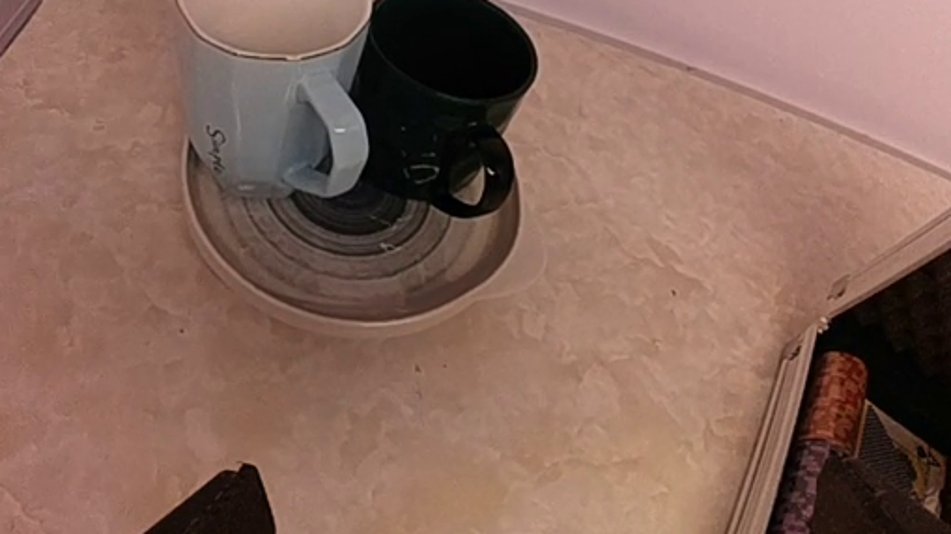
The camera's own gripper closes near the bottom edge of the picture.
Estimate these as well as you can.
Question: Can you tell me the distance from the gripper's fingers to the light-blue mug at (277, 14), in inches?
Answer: It's 10.3 in.

